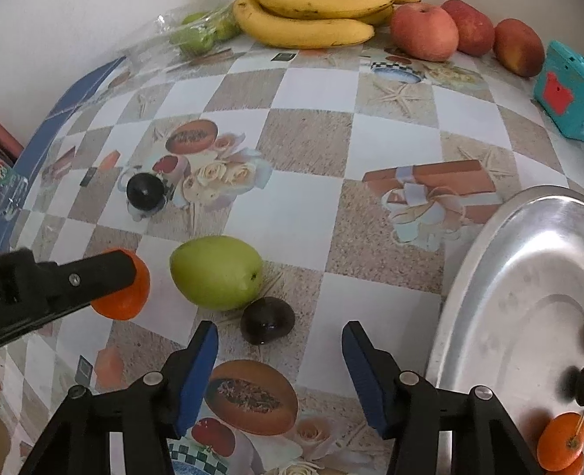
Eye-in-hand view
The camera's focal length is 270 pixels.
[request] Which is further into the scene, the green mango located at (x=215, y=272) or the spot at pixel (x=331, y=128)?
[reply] The spot at pixel (x=331, y=128)
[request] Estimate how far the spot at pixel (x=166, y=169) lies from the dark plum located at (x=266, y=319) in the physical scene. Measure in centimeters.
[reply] 15.3 centimeters
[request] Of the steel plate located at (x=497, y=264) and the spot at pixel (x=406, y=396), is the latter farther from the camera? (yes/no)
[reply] No
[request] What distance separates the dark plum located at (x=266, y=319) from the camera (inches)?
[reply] 4.6 inches
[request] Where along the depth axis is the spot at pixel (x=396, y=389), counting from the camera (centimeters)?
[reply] 6.8 centimeters
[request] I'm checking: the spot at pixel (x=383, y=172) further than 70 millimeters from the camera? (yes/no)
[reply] Yes
